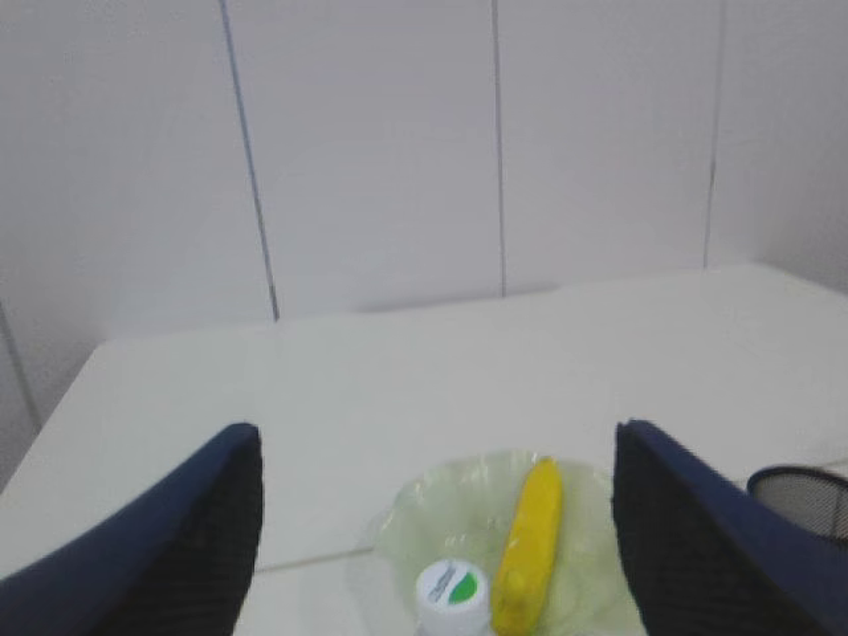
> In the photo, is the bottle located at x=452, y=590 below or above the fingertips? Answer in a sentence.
In the photo, the bottle located at x=452, y=590 is below the fingertips.
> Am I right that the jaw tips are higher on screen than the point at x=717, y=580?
Yes.
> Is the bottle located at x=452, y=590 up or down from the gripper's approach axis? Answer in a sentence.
It's down.
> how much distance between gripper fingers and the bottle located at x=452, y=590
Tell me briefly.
roughly 18.9 centimetres
